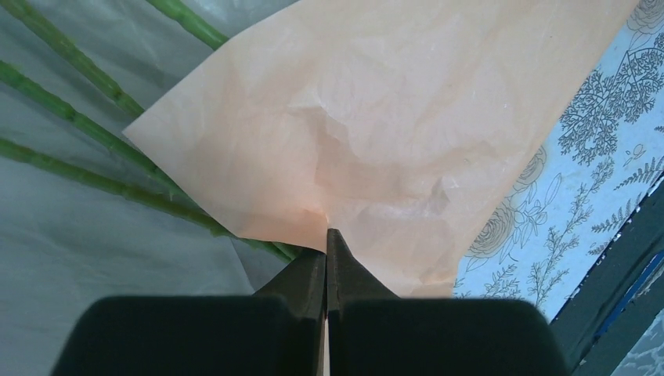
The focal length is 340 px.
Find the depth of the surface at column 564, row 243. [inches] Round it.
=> 9 in
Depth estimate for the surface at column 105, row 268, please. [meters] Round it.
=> 0.13 m
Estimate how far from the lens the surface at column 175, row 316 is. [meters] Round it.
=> 0.03 m
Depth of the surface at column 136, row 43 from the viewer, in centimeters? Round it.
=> 11 cm
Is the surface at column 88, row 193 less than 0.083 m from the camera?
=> no
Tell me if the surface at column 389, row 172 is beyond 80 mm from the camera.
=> yes
